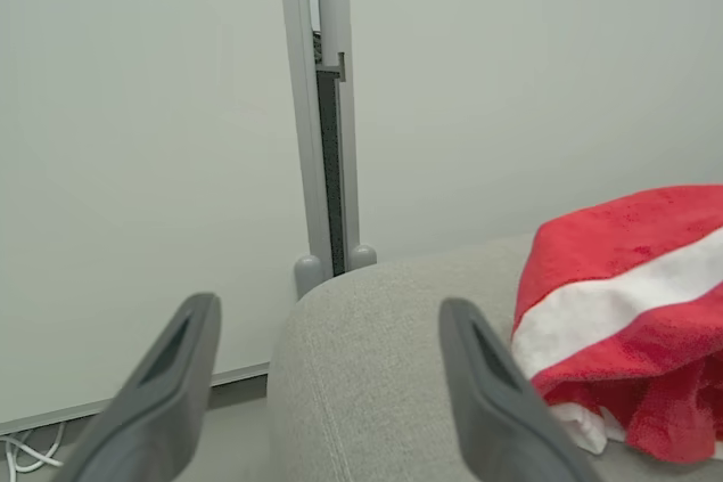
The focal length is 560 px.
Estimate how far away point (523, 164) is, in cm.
77.8
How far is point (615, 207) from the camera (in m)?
0.300
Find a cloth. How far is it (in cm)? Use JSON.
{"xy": [701, 301], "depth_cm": 22.5}
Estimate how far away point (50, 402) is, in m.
0.755
